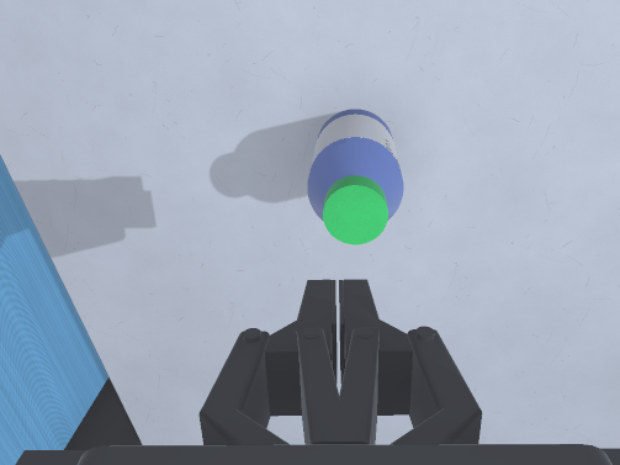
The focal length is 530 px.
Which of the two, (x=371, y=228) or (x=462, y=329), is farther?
(x=462, y=329)

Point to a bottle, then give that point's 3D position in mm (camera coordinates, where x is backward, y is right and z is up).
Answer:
[355, 176], at (-247, 21, 26)

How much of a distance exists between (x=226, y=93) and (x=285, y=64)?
42 mm

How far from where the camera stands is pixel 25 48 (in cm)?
33.2

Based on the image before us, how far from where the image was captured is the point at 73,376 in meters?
0.518

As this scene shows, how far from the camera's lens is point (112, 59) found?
331mm

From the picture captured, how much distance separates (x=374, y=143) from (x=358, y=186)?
0.132ft

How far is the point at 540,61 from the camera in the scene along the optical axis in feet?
1.023

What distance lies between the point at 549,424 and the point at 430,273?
0.568 ft

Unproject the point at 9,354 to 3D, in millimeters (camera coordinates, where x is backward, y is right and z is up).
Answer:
(-444, -246, -100)

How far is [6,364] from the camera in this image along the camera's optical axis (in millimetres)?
440

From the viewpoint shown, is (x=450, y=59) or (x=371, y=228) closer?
(x=371, y=228)

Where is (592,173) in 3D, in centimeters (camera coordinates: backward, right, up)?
(-33.9, 18.3, 3.8)

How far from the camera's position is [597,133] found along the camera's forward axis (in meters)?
0.328

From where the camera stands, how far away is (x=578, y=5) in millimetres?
297

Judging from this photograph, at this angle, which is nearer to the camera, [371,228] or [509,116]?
[371,228]

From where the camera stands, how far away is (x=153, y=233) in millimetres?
382

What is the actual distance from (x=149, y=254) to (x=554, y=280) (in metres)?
0.290
